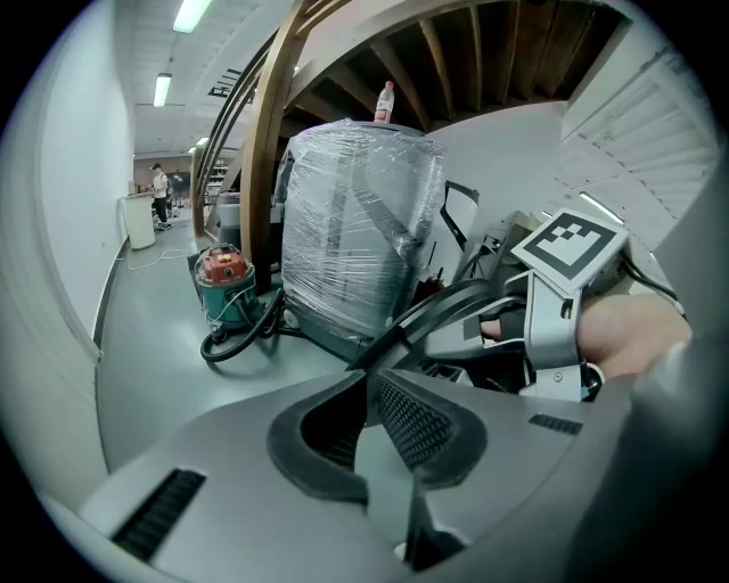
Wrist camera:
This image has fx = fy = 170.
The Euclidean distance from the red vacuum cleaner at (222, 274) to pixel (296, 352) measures 55.1 centimeters.
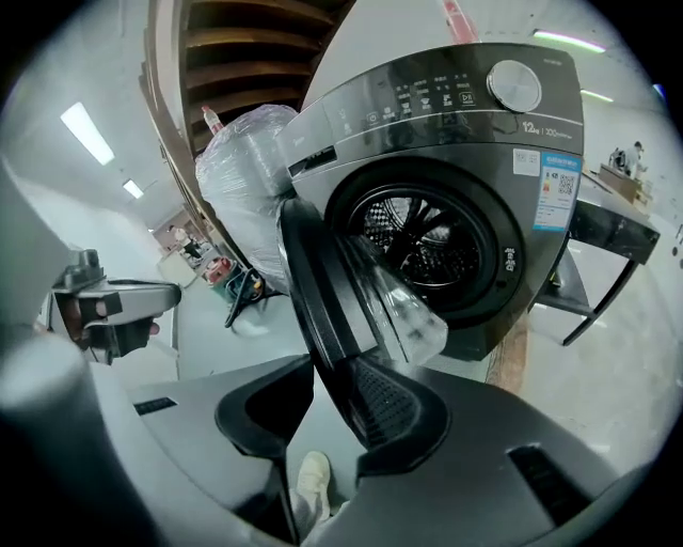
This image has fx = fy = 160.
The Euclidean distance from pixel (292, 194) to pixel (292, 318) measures 75.7 centimeters.
